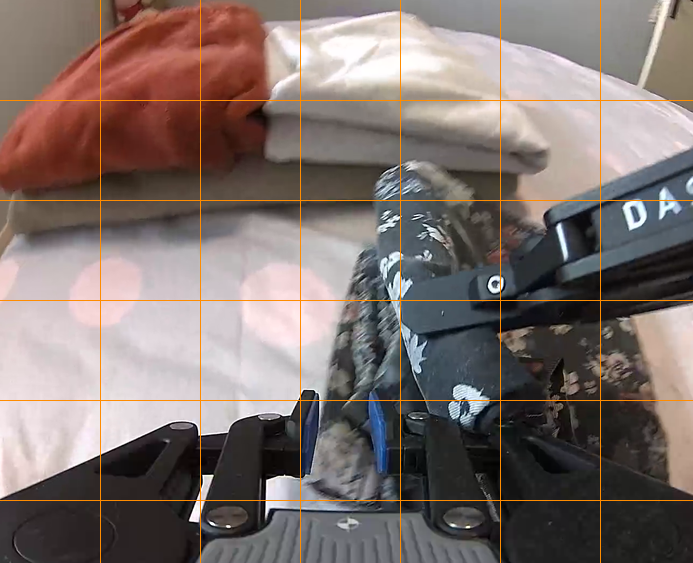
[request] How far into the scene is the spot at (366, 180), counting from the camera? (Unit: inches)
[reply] 13.2
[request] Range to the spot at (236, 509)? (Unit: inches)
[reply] 2.4
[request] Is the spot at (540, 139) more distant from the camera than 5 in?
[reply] Yes.
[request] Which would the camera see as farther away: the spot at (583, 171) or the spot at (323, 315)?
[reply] spot at (583, 171)
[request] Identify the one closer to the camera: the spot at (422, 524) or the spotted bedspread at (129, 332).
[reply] spot at (422, 524)
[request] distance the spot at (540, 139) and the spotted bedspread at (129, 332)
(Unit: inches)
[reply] 14.2
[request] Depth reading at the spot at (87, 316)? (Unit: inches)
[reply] 10.1
